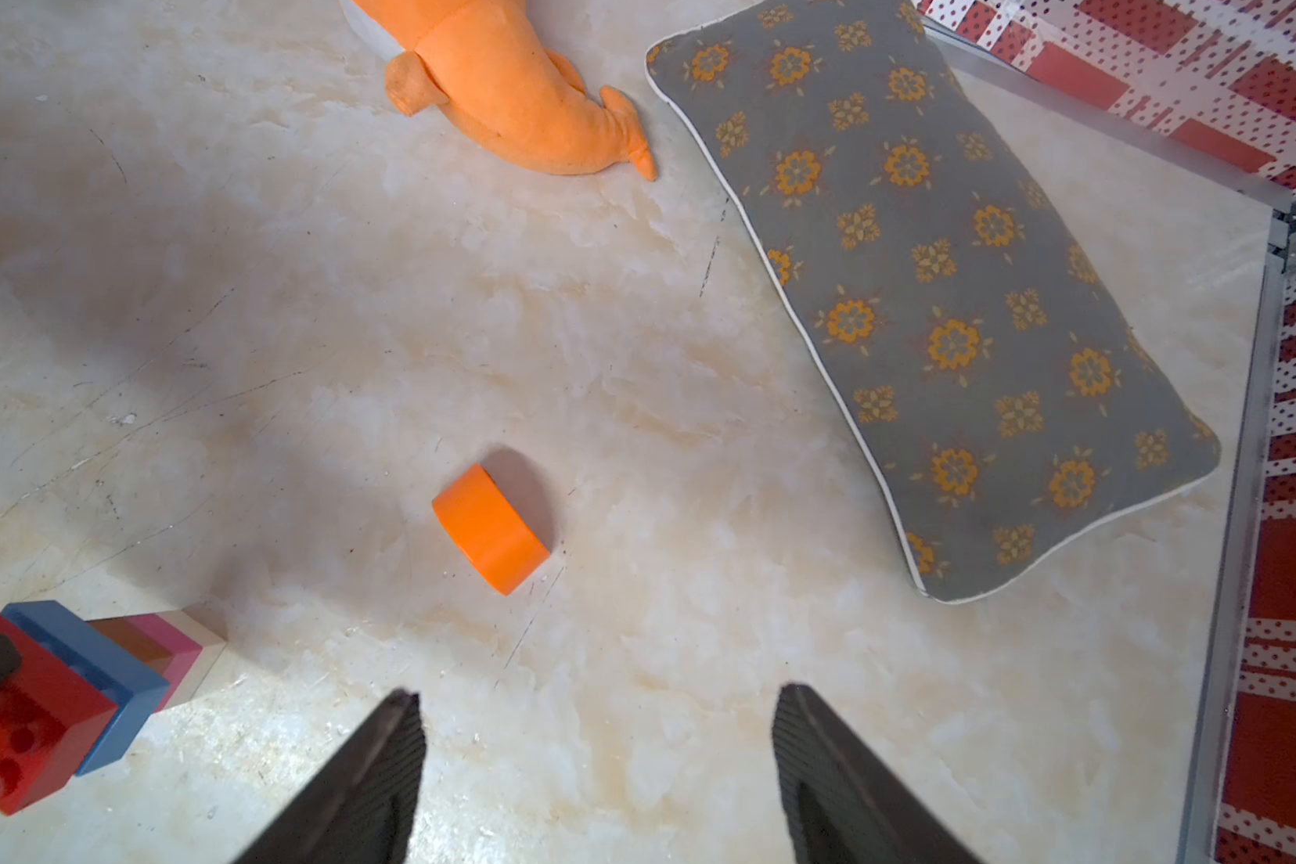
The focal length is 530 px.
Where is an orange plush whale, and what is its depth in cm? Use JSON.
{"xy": [455, 35], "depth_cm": 29.5}
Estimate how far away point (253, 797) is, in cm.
26.3
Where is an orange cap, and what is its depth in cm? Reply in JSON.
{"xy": [486, 527], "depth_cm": 26.2}
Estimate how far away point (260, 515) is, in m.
0.29
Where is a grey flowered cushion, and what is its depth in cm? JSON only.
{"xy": [1023, 426], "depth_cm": 26.9}
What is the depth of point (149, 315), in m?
0.32
